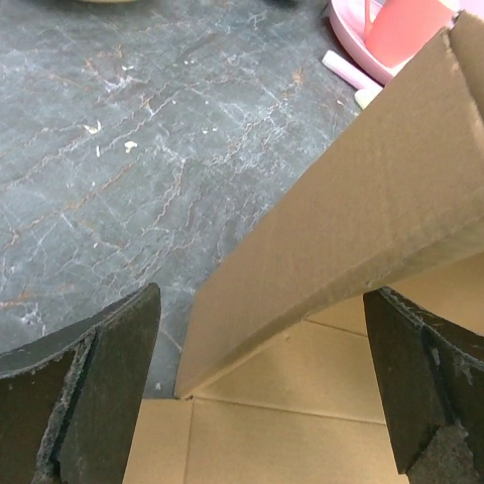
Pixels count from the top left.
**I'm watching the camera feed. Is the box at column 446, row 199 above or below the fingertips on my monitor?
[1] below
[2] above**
2

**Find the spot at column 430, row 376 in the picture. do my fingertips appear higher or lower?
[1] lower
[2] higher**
2

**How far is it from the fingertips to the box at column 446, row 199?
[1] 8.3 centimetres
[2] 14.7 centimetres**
1

